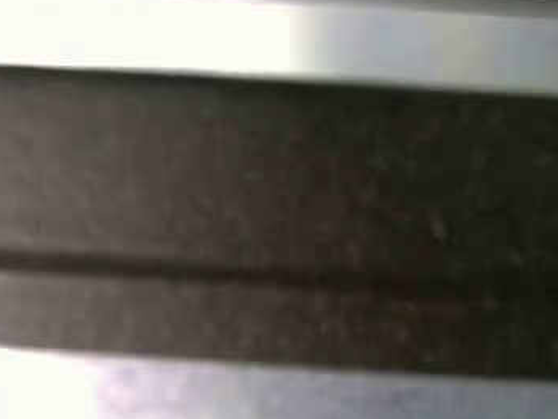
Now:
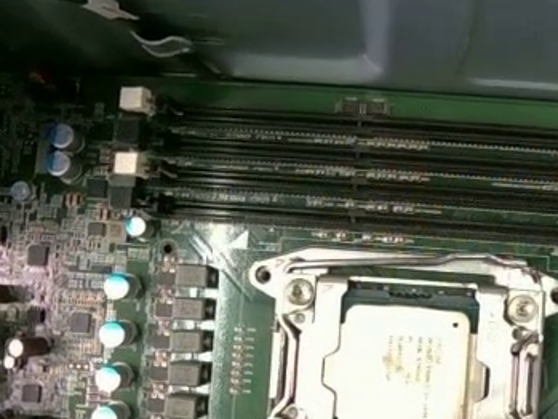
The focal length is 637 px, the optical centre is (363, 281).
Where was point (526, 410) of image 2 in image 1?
out of view
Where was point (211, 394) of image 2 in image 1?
out of view
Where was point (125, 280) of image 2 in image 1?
out of view
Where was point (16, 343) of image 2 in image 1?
out of view
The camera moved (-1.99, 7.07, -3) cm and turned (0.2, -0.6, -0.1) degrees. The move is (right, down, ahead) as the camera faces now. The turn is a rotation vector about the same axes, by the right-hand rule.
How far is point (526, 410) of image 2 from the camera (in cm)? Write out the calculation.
Match in image 1: out of view, so can't triangulate
Depth ≈ 19.3 cm
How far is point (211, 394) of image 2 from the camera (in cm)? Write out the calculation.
Match in image 1: out of view, so can't triangulate
Depth ≈ 20.3 cm
